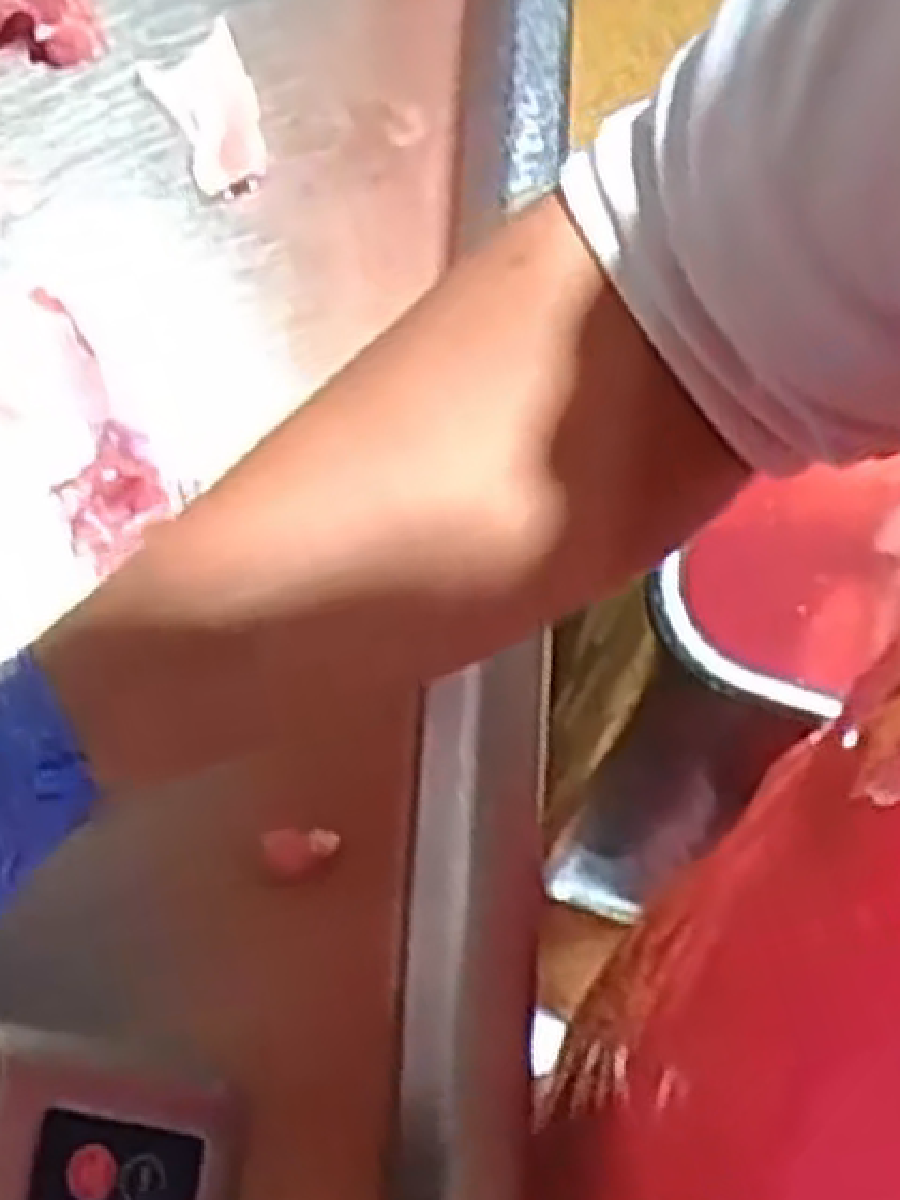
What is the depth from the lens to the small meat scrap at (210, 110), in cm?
65.4
